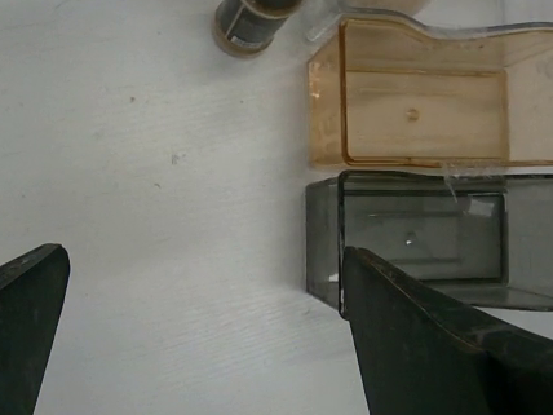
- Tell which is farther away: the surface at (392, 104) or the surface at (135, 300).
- The surface at (392, 104).
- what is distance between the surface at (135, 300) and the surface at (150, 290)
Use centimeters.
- Around 1.1 centimeters.
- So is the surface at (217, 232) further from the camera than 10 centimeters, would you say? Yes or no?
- Yes.
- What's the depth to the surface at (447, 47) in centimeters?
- Around 32.7 centimeters.
